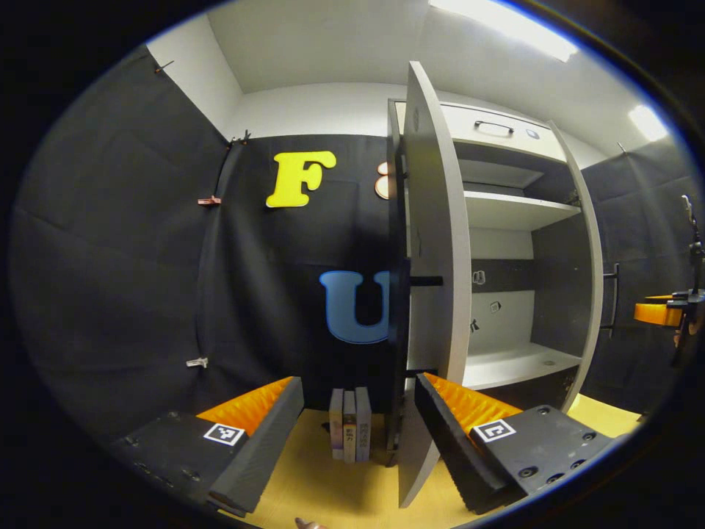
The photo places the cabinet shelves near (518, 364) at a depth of 18 inches.
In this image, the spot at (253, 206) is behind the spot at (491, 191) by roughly 7 inches.
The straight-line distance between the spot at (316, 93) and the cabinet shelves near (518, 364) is 71 inches.
